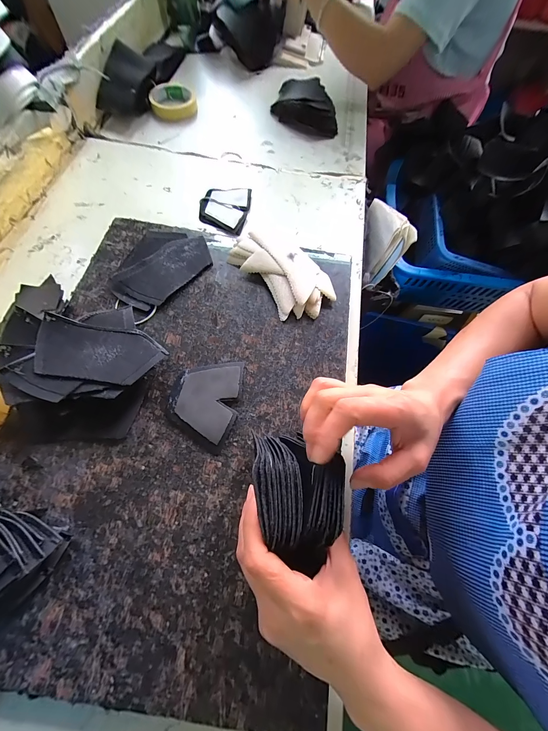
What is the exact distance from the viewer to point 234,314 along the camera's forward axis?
1.166ft

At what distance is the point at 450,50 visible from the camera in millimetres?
553

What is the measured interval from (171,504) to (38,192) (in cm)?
53.2

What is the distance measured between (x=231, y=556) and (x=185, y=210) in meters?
0.49

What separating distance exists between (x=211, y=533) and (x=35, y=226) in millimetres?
509

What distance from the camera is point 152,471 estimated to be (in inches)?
10.87

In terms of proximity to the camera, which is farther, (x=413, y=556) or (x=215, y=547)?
(x=413, y=556)

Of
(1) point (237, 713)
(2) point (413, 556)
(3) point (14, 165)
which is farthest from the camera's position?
(3) point (14, 165)

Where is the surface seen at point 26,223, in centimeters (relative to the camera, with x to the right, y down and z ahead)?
(-38.3, -21.9, 42.0)

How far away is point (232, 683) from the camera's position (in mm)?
220

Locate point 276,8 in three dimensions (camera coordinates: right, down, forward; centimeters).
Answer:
(0.5, -81.4, 62.0)

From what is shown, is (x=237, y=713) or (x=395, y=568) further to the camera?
(x=395, y=568)

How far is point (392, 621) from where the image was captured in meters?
0.36

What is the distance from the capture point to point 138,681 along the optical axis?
216 millimetres

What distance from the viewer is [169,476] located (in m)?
0.28

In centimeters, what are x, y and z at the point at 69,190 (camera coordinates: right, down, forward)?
(-34.1, -29.2, 45.2)

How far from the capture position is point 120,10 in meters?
0.56

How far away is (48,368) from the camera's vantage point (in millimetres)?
276

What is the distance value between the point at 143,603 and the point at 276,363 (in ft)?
0.84

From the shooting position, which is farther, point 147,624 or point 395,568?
point 395,568

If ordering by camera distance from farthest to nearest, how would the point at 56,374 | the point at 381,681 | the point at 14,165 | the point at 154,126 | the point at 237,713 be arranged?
1. the point at 154,126
2. the point at 14,165
3. the point at 56,374
4. the point at 237,713
5. the point at 381,681

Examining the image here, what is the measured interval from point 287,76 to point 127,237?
0.57 metres

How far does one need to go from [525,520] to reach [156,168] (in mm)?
668
